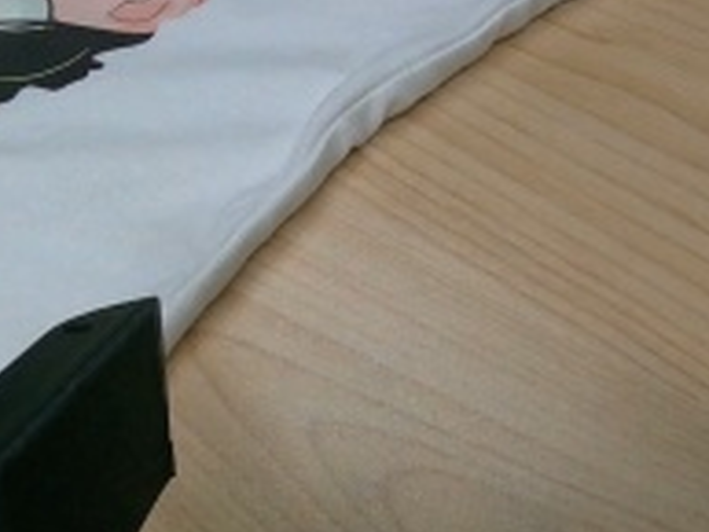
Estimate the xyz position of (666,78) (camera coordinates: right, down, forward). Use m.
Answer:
(0.077, -0.046, 0.192)

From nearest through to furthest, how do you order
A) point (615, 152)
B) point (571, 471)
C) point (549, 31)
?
point (571, 471)
point (615, 152)
point (549, 31)

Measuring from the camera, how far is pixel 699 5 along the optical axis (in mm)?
211

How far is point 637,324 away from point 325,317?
0.06 meters

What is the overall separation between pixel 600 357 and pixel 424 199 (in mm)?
50

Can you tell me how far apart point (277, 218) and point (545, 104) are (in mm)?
71

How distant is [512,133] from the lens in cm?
18.0

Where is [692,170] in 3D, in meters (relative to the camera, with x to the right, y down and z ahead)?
(0.074, -0.021, 0.171)

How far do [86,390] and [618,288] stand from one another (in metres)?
0.11

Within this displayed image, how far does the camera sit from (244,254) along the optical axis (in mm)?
155

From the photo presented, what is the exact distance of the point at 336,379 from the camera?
0.459 feet

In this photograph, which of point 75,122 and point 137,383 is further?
point 75,122

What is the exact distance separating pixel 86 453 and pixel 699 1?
0.20m

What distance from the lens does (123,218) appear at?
0.16 metres

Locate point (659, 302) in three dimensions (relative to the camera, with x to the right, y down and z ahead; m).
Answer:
(0.058, 0.007, 0.148)

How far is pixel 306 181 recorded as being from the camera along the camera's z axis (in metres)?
0.17

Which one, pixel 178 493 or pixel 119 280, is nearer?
pixel 178 493

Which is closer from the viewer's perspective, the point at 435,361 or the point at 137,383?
the point at 137,383

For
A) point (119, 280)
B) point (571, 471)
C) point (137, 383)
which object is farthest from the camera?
point (119, 280)

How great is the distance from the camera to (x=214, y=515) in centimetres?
12.4

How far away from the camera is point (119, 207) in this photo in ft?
0.54

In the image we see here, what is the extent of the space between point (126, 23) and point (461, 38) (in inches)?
3.35

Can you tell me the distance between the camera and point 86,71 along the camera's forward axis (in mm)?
195
